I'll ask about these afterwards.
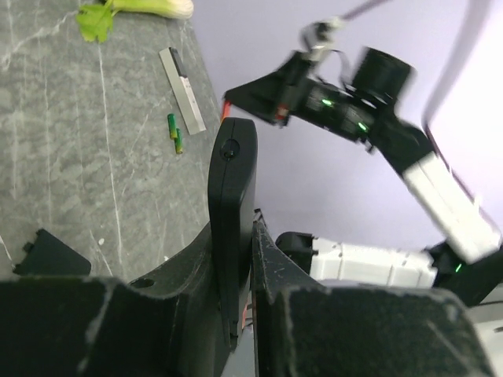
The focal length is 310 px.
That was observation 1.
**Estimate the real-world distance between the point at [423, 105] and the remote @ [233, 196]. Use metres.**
0.767

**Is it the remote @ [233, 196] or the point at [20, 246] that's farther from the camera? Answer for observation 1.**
point at [20, 246]

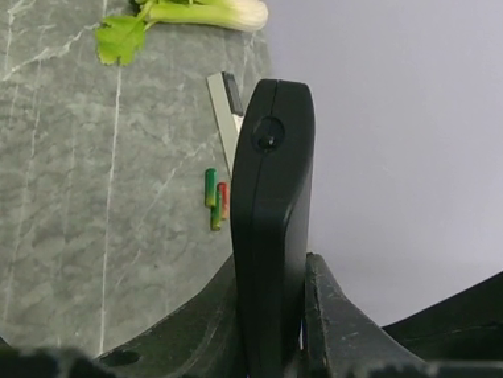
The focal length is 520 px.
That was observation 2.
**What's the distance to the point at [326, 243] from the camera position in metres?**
0.838

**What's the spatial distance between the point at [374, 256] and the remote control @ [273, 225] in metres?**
0.759

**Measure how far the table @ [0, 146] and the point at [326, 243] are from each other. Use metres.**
0.585

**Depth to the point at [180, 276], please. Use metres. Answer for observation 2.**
0.474

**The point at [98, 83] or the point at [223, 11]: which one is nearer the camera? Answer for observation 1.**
point at [98, 83]

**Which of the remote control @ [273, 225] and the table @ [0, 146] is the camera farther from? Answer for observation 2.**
table

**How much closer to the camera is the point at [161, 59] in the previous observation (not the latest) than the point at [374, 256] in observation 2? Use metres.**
0.281

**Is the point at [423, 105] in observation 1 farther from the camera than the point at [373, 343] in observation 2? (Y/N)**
Y

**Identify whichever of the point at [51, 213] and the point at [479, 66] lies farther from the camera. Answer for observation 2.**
point at [479, 66]

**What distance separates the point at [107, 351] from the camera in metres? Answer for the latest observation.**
0.374

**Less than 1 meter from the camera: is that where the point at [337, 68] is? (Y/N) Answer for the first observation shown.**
Y

